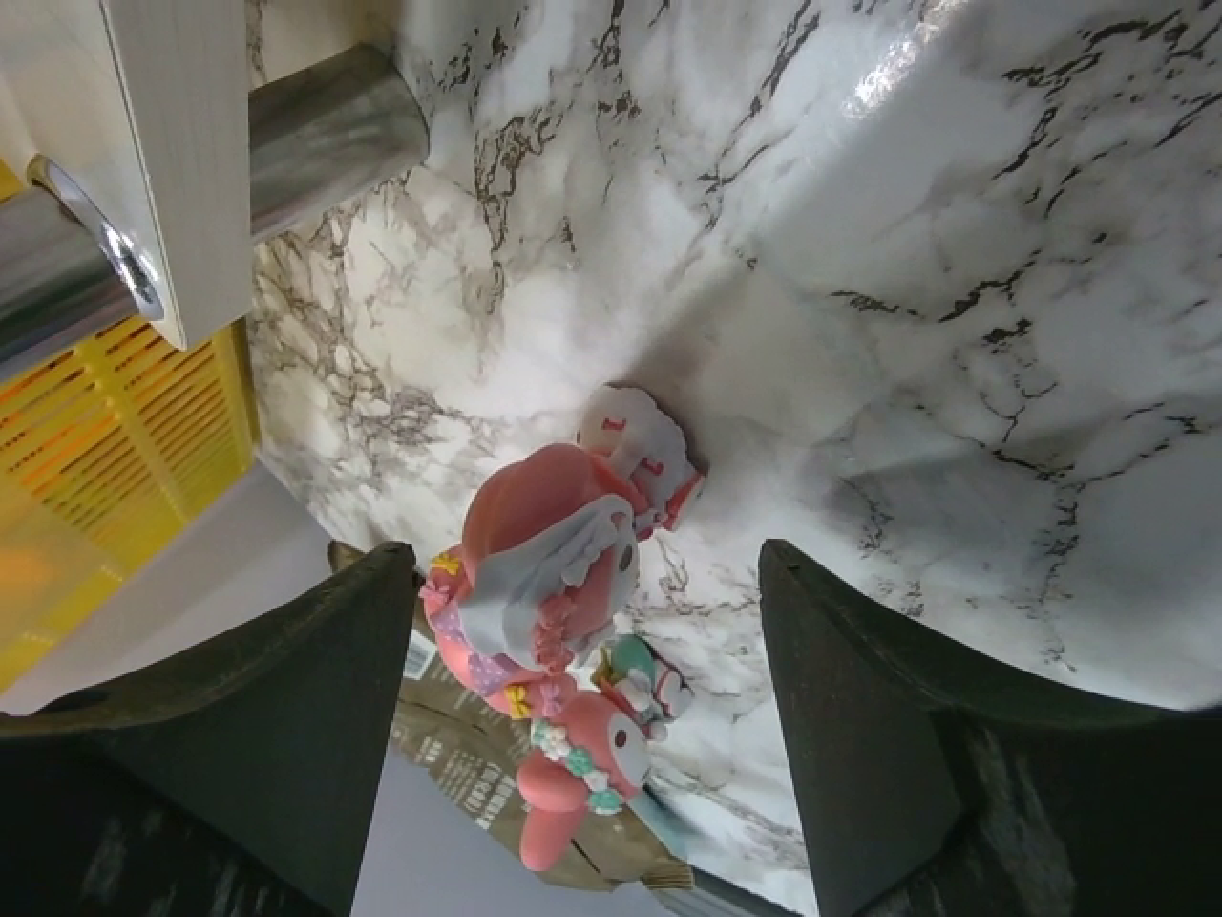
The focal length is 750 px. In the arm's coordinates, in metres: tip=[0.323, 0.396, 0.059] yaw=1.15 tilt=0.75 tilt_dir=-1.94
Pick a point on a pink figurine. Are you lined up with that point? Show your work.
Pink figurine: pixel (524, 597)
Where the gripper would land if it went straight down: (585, 561)
Gap right in the image ≈ -0.003 m
Gap up in the image ≈ 0.001 m
Image right, in the arm's axes = (cos(yaw), sin(yaw)) = (cos(1.15), sin(1.15)) = (0.408, 0.913)
Image up, in the arm's axes = (-sin(yaw), cos(yaw)) = (-0.913, 0.408)
Move = gap right · image right + gap up · image up = -0.003 · (0.408, 0.913) + 0.001 · (-0.913, 0.408) = (-0.002, -0.002) m
Target = tip + move = (0.323, 0.396) + (-0.002, -0.002) = (0.321, 0.394) m
Length of the move = √((-0.002)² + (-0.002)²) = 0.003 m
Lined up (within 0.02 m)? 0.003 < 0.02, so yes
